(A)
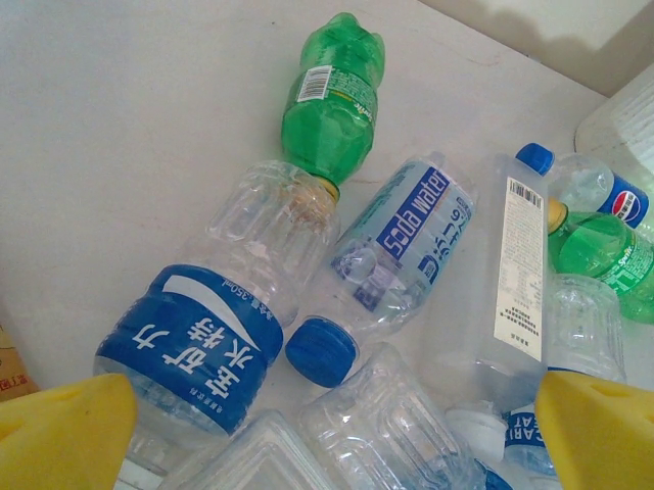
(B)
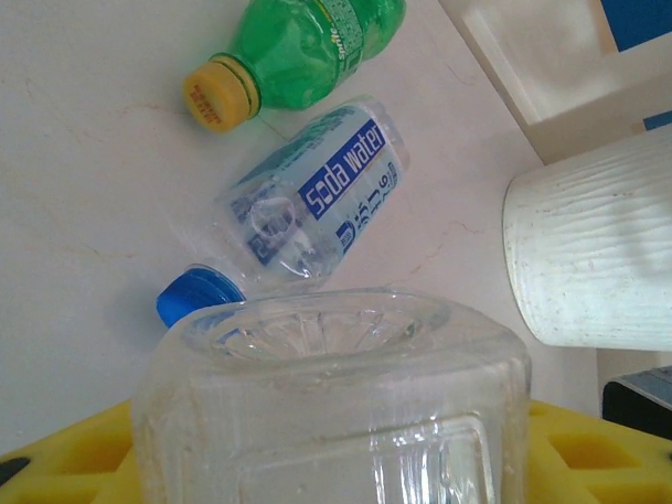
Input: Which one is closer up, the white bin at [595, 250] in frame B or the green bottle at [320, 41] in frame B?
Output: The green bottle.
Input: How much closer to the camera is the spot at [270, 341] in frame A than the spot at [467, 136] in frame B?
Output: 0.289 m.
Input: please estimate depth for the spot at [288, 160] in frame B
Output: 0.193 m.
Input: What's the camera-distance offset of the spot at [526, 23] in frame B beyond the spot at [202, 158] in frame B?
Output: 0.287 m.
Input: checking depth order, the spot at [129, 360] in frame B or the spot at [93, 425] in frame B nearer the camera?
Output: The spot at [93, 425] in frame B.
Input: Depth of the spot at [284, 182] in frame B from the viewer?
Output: 0.182 m.
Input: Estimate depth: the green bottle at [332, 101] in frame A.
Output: 0.236 m.
